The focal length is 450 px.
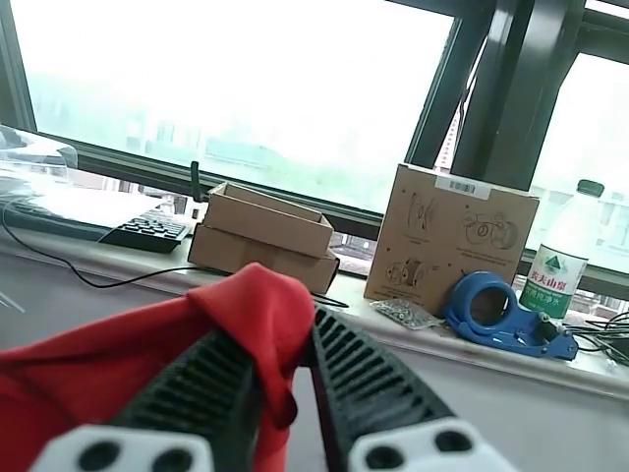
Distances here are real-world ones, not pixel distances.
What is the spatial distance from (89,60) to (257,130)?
341mm

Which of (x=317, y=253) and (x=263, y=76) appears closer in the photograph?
(x=317, y=253)

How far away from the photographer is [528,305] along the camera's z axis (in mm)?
621

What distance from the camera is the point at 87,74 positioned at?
85.9cm

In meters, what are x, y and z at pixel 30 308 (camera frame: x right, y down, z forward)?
(-0.337, 0.096, 0.544)

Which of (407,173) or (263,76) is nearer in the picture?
(407,173)

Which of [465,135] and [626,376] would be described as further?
[465,135]

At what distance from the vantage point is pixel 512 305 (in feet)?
1.844

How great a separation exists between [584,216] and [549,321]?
145 mm

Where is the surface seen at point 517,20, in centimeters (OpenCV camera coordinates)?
(29.6, -29.7, 63.6)

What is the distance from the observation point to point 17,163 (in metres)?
0.667

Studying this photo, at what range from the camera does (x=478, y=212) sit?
0.576 metres

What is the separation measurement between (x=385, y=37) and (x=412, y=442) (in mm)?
839

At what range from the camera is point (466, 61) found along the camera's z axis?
2.533 ft

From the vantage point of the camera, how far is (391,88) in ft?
2.746

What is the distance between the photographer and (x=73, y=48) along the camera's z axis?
2.771 feet

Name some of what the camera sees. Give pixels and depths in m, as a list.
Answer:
- keyboard [147,230]: 0.597 m
- blue tape dispenser [500,316]: 0.582 m
- bottle [561,265]: 0.595 m
- printed carton [448,241]: 0.587 m

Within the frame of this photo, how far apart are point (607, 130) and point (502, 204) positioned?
413mm
